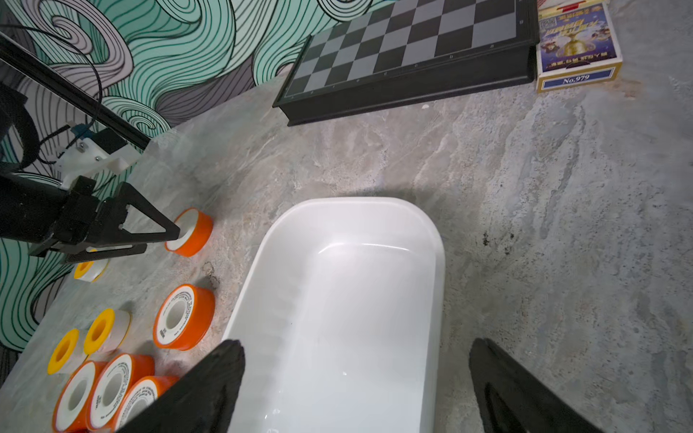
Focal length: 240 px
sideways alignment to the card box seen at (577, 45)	right by 0.217 m
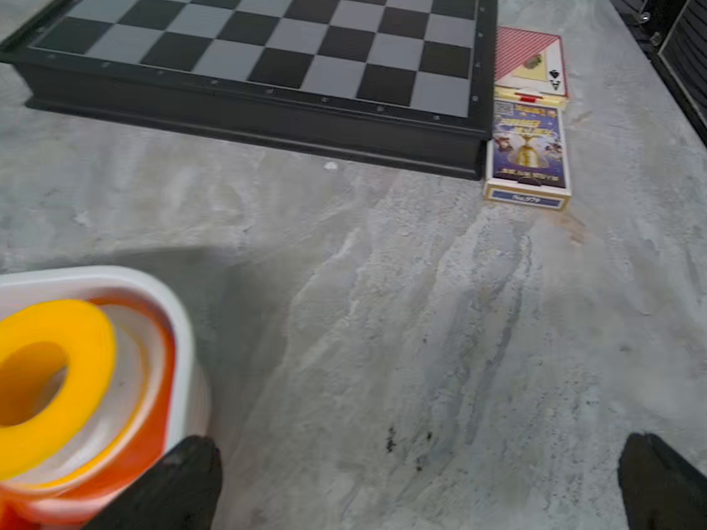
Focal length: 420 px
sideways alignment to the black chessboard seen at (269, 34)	left by 0.117 m
